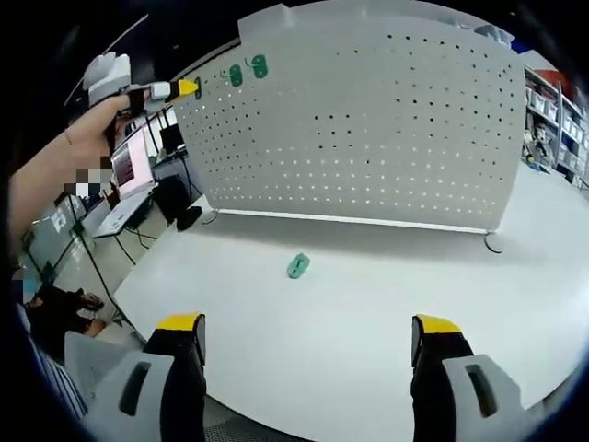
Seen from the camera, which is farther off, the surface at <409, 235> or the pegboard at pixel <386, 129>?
The surface at <409, 235> is the more distant one.
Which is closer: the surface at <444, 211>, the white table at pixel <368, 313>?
The white table at pixel <368, 313> is nearer.
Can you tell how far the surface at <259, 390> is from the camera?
The depth is 16.6 centimetres.
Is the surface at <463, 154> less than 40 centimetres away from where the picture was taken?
Yes.
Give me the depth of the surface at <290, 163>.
About 34.4 centimetres from the camera.
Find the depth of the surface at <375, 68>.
It's 19.2 centimetres away.
